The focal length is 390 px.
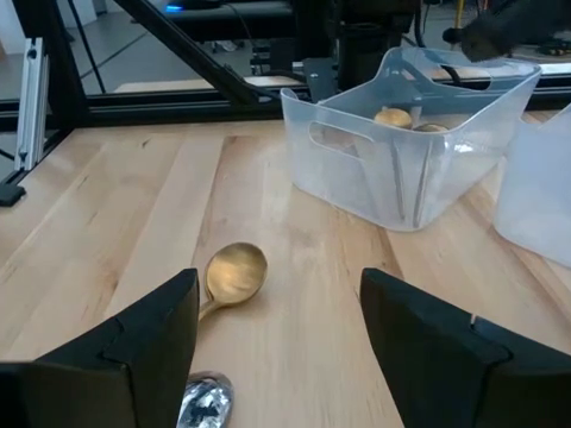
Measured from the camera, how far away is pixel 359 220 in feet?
0.99

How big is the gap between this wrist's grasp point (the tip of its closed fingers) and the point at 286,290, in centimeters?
13.4

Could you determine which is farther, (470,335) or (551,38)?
(551,38)

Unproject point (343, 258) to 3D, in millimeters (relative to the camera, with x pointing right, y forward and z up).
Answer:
(38, 266, -30)

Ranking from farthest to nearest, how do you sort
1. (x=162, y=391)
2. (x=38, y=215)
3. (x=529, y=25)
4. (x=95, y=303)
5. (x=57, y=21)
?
(x=57, y=21) → (x=38, y=215) → (x=95, y=303) → (x=529, y=25) → (x=162, y=391)

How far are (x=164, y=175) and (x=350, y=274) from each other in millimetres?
205

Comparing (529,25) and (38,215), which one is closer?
(529,25)

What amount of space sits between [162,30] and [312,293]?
33.8cm

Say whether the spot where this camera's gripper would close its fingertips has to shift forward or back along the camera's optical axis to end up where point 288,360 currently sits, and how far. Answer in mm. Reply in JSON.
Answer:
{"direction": "forward", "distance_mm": 91}

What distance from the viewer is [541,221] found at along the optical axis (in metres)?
0.26

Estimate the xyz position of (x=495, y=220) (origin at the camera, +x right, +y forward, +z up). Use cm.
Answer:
(14.6, 28.3, -0.5)

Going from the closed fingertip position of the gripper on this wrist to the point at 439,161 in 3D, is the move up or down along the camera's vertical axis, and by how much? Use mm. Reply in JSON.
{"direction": "up", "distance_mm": 52}

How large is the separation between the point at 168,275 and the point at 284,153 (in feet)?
0.62

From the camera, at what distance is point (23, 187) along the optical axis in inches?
13.71

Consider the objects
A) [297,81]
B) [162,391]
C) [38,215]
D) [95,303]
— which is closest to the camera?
[162,391]

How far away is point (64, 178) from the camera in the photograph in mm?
360

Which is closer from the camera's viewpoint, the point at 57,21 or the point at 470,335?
the point at 470,335

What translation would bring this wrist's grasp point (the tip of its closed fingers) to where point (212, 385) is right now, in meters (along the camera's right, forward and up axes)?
(-0.036, 0.076, -0.065)

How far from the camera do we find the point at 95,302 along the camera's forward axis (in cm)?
23.2

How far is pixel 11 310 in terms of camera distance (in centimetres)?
22.5

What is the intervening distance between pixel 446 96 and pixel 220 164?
245mm

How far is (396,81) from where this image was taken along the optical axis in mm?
425

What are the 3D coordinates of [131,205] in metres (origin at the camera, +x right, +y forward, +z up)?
(-0.133, 0.321, 0.008)

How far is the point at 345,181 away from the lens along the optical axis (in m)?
0.29

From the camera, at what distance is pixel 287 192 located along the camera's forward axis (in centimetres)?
33.4

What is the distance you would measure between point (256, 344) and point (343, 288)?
0.07 m

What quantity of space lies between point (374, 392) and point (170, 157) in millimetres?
298
